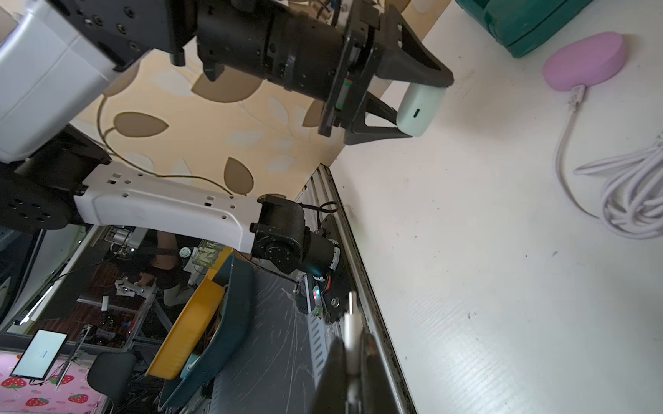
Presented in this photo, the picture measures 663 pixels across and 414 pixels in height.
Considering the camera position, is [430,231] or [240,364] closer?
[430,231]

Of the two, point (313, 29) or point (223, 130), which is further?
point (223, 130)

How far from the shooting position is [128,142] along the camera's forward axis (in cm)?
59.3

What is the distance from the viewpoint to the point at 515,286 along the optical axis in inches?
8.33

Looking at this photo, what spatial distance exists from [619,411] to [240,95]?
2.161ft

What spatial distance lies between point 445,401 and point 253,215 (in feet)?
0.971

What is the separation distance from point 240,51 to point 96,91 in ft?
0.400

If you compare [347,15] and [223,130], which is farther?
[223,130]

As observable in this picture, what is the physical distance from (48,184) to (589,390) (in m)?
0.503

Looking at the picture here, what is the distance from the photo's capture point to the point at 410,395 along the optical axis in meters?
0.251

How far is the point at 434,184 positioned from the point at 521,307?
16.8cm

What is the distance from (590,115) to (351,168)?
371mm

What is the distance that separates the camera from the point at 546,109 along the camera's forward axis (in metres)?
0.249

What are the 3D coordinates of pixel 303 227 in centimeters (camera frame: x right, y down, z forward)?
(-4.0, 2.9, 40.2)

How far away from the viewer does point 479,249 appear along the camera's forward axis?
0.816ft

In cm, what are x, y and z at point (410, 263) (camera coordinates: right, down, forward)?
(9.9, 6.4, 31.3)

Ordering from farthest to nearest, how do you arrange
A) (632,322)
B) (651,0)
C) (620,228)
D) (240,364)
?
1. (240,364)
2. (651,0)
3. (620,228)
4. (632,322)

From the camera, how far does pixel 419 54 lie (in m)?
0.217

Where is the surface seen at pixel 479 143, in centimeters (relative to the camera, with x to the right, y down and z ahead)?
(17.9, -7.2, 29.9)

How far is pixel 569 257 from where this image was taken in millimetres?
189

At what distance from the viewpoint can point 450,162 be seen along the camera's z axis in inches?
12.74

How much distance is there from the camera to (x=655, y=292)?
5.79 inches

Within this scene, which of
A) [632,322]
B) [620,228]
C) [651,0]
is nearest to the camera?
[632,322]
